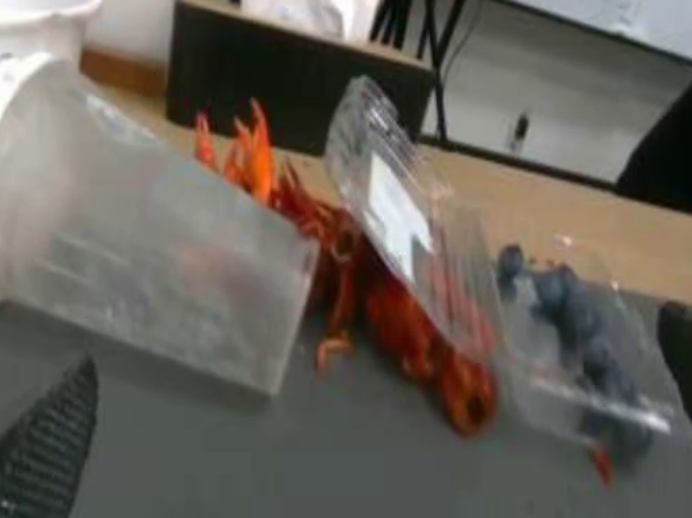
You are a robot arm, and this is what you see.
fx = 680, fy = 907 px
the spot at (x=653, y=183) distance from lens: 183.7 cm.
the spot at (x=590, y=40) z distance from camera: 281.8 cm.
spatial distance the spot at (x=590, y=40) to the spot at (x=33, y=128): 285.8 cm.
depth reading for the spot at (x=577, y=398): 32.4 cm.
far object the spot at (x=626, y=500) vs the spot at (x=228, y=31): The spot at (x=228, y=31).
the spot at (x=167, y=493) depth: 24.3 cm.
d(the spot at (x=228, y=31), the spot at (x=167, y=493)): 36.5 cm.
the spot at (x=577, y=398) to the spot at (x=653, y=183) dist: 168.3 cm.
